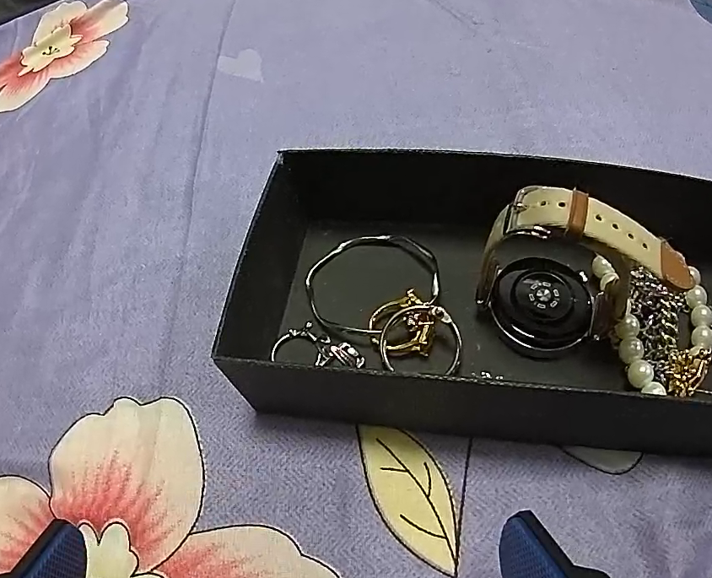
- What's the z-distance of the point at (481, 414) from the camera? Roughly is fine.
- 0.15m.
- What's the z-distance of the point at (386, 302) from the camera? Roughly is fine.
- 0.20m.
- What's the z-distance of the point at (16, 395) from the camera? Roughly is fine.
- 0.19m.
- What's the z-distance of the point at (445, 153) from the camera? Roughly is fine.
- 0.19m.
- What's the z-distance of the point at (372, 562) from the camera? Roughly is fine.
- 0.15m.
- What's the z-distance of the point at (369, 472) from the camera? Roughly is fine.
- 0.17m.
